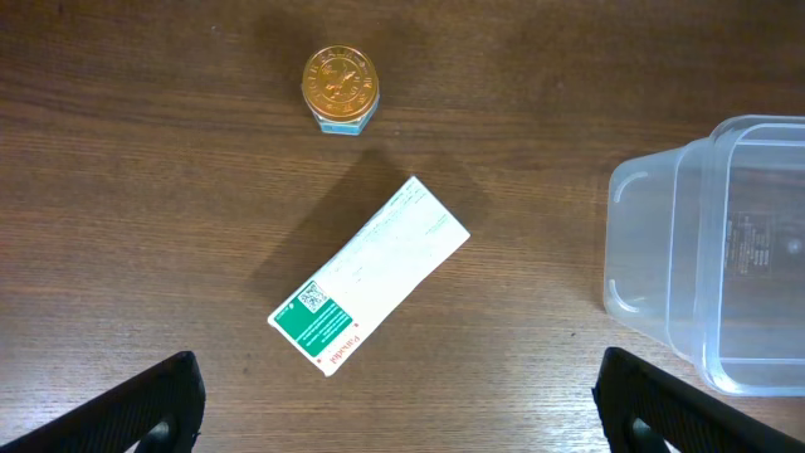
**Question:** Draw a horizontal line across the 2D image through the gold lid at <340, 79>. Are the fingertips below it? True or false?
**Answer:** True

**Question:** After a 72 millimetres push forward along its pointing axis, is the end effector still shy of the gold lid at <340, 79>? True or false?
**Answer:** True

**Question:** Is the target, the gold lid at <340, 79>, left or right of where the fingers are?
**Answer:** Left

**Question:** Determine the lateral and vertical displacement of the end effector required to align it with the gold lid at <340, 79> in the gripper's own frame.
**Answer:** 33 millimetres left / 48 millimetres up

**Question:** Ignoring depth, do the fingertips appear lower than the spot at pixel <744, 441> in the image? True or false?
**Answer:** False

